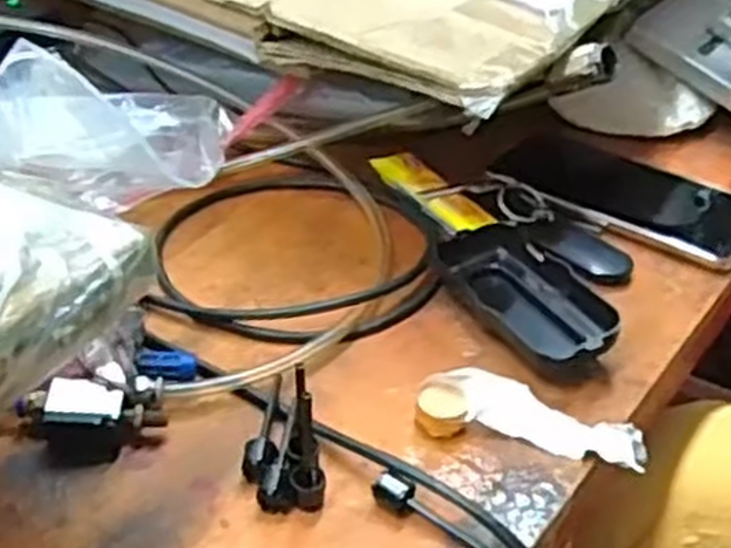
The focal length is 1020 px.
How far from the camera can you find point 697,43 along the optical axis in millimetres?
735

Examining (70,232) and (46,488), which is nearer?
(70,232)

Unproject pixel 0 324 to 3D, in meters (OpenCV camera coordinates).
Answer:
(-0.119, 0.017, 0.325)

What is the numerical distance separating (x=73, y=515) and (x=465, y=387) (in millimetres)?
189

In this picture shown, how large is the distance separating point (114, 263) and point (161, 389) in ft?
0.45

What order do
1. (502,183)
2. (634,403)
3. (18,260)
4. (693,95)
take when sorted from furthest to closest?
1. (693,95)
2. (502,183)
3. (634,403)
4. (18,260)

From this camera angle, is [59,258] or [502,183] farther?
[502,183]

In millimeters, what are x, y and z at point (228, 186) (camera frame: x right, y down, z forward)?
(-91, -59, 673)

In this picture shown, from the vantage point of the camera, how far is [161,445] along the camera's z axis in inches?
18.72

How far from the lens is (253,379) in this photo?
51.1cm

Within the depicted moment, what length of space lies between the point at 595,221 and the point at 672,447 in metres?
0.14

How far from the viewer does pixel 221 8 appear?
0.60 metres

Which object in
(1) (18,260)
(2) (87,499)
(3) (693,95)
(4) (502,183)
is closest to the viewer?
(1) (18,260)

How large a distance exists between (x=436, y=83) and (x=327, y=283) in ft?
0.43

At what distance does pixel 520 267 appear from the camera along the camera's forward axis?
0.57 metres

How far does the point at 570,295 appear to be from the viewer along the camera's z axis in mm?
546

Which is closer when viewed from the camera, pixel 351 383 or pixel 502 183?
pixel 351 383

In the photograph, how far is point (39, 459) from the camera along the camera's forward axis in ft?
1.52

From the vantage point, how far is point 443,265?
0.57 metres

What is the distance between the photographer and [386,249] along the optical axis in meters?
0.60

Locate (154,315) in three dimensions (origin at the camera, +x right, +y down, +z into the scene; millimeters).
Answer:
(-113, 22, 541)

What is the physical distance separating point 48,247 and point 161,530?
0.15 metres

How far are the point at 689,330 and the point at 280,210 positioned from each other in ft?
0.83
